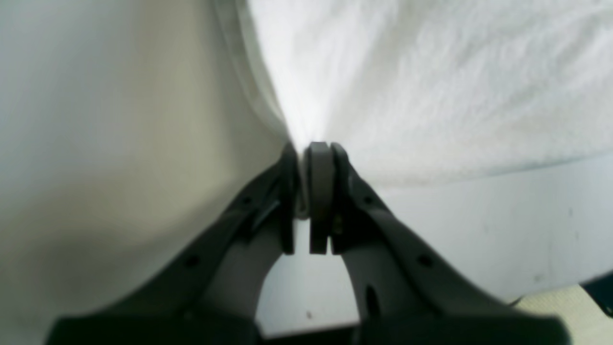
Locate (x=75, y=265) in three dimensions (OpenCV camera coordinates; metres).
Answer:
(-0.136, 0.052, 0.148)

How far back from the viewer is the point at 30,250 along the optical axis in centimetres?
15.0

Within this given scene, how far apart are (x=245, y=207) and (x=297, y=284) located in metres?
0.072

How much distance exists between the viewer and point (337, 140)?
0.374 ft

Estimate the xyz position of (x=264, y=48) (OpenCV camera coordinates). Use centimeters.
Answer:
(-2.0, -5.4, 11.2)

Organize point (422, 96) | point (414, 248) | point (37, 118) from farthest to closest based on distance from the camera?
1. point (37, 118)
2. point (422, 96)
3. point (414, 248)

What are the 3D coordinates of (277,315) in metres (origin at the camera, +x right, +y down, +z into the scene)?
(-0.018, 0.075, 0.139)

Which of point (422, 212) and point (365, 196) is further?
point (422, 212)

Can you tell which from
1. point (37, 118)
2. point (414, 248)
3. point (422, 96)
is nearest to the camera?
point (414, 248)

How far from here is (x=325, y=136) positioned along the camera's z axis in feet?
0.376

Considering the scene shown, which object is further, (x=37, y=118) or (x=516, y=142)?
(x=37, y=118)

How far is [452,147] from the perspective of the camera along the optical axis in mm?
111

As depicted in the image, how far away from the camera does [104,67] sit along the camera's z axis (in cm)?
13.1

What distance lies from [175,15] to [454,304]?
0.157 m

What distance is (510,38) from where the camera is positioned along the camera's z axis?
109 millimetres

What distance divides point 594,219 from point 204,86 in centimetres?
19.4

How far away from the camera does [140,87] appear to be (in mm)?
130

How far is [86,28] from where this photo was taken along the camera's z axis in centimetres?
13.0

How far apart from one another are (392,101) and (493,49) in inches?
1.88

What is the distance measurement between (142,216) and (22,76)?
9.9 cm

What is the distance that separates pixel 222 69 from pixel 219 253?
95 mm

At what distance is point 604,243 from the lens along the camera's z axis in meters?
0.118
